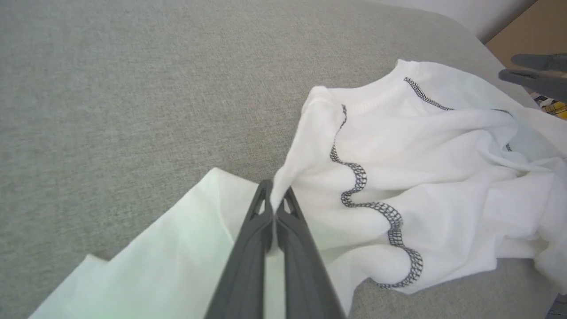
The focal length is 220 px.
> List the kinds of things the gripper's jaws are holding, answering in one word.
Fabric
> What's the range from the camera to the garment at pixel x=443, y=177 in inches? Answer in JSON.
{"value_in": 6.6}
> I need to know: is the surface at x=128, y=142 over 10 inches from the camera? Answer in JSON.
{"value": false}
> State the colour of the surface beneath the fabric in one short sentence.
The surface is grey.
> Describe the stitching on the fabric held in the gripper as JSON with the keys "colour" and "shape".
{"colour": "dark", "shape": "wavy line"}
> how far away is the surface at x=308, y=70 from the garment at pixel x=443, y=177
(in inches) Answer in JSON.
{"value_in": 5.6}
